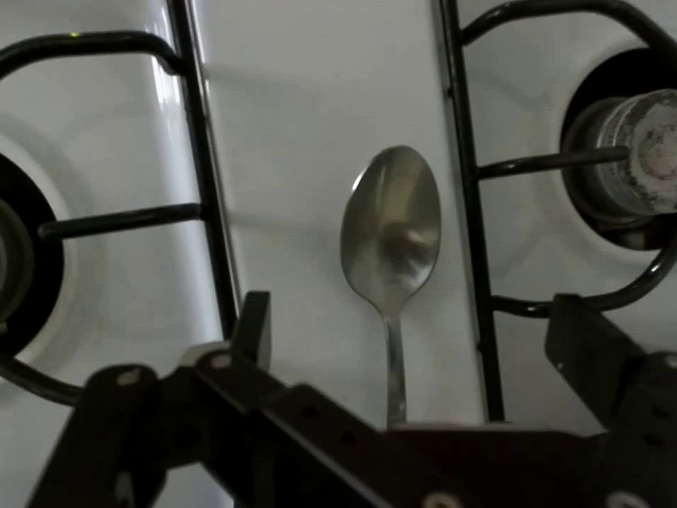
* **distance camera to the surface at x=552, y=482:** 0.085 m
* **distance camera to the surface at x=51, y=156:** 0.206 m
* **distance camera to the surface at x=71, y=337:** 0.211 m
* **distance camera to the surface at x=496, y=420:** 0.238 m
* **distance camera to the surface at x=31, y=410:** 0.210 m
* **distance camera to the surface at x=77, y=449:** 0.085 m
